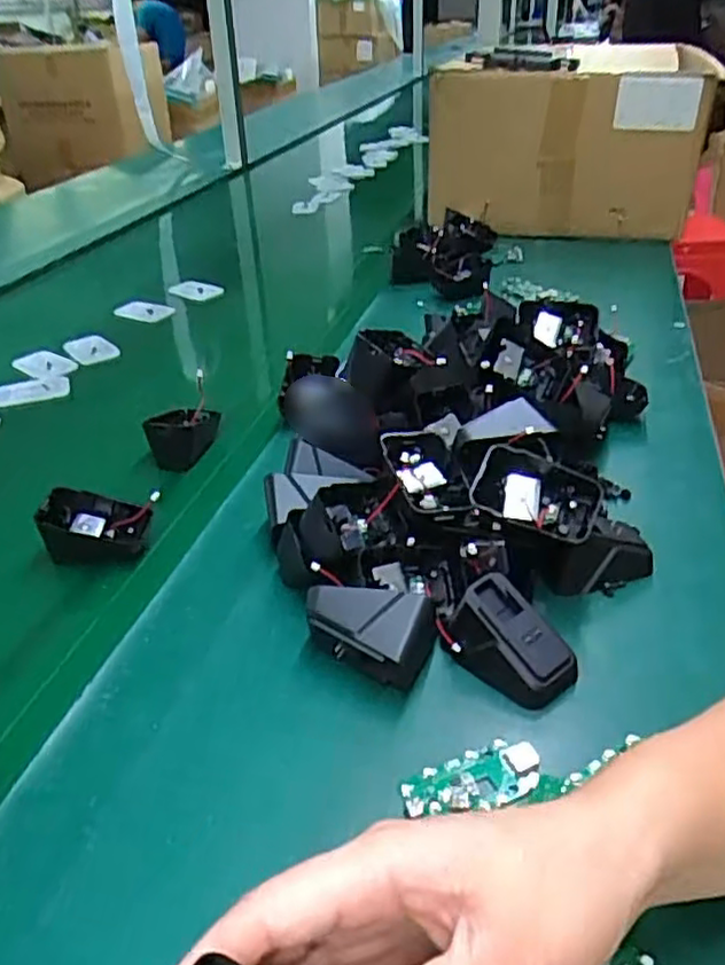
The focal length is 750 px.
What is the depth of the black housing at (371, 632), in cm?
39.3
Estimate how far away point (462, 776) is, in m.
0.343
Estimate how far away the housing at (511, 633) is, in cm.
39.3
